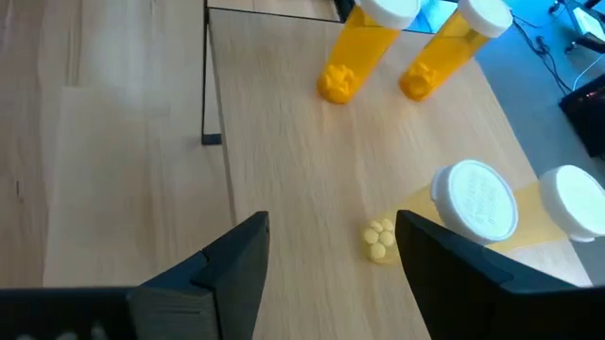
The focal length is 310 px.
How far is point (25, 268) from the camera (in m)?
0.213
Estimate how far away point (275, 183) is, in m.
0.140
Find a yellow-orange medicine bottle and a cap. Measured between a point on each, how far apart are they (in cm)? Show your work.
Yellow-orange medicine bottle: pixel (379, 17), depth ≈ 12.1 cm
Cap: pixel (572, 194), depth ≈ 10.4 cm
Difference in the image plane ≈ 9.3 cm
Depth difference = 12.1 - 10.4 = 1.7 cm
Distance = sqrt(difference in the image plane^2 + depth difference^2) = sqrt(9.3^2 + 1.7^2) = 9.5 cm
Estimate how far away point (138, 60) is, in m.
0.307
